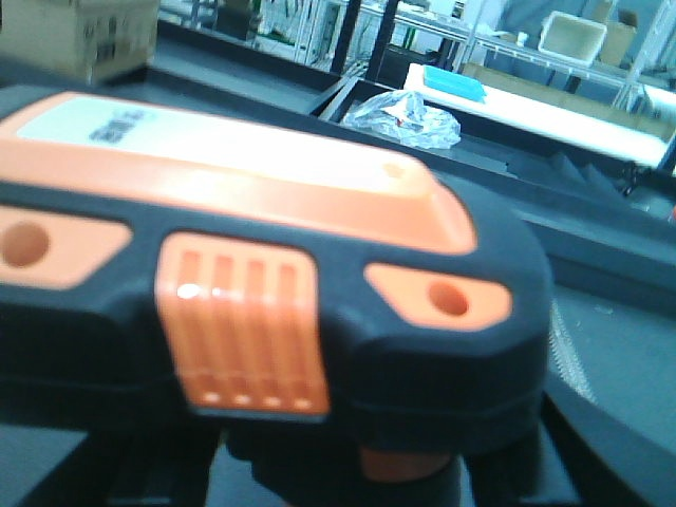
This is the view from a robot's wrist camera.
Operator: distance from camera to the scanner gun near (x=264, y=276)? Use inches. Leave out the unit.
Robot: 2.5
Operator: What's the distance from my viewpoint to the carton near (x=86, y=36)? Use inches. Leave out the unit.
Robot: 30.9
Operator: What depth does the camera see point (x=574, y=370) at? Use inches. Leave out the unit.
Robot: 22.7
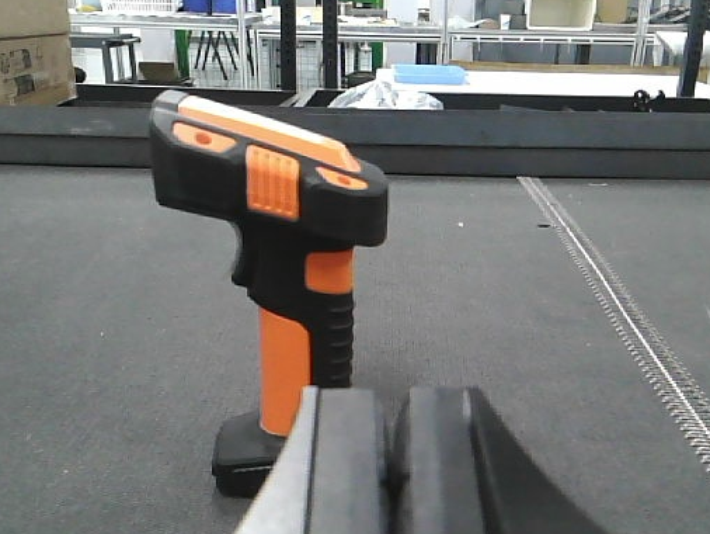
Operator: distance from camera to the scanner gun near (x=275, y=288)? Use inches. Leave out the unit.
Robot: 12.1
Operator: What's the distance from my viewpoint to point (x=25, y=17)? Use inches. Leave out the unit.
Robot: 40.6
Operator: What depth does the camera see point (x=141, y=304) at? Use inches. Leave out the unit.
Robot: 21.6
